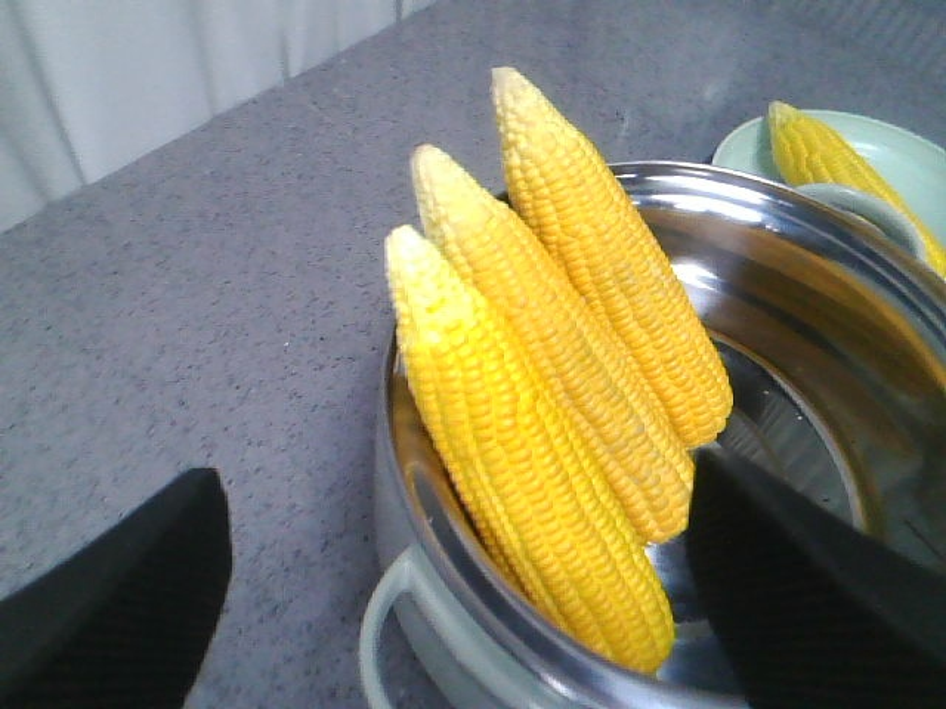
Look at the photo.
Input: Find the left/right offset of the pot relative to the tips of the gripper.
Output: 172 millimeters to the right
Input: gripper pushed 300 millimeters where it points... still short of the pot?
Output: no
